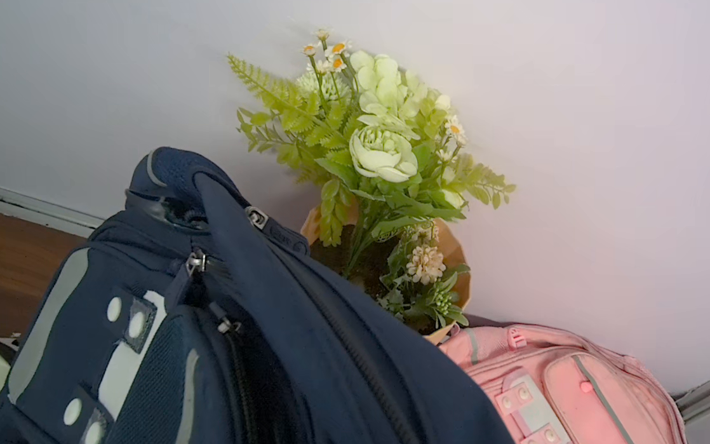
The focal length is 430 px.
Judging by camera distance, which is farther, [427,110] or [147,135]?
[147,135]

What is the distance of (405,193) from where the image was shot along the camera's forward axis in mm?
382

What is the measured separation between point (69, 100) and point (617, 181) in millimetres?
594

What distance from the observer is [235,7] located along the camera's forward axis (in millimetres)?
390

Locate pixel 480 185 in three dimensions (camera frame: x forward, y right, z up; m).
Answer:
(0.414, 0.129, 0.035)

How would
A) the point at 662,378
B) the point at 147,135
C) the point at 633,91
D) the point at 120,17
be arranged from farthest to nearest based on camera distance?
the point at 662,378 → the point at 147,135 → the point at 120,17 → the point at 633,91

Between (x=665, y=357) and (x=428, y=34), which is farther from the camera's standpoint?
(x=665, y=357)

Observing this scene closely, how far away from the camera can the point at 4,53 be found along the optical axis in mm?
488

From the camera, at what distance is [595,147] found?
0.395 metres

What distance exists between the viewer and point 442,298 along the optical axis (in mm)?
431

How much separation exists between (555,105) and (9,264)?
0.640 m

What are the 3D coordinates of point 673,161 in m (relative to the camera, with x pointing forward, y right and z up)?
(0.384, 0.326, 0.058)

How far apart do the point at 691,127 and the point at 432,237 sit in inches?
10.82

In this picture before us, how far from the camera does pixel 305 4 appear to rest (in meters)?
0.371

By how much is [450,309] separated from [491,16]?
26.3cm

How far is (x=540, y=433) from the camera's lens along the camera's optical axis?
1.716ft

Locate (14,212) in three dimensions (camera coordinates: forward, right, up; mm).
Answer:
(629, -421, 14)

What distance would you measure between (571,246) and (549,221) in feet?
0.171

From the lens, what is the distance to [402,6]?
350mm

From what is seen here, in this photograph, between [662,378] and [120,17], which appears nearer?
[120,17]

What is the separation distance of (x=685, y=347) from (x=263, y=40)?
702 mm

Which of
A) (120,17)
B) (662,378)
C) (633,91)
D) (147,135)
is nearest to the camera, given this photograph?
(633,91)

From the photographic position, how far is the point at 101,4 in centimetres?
42.2
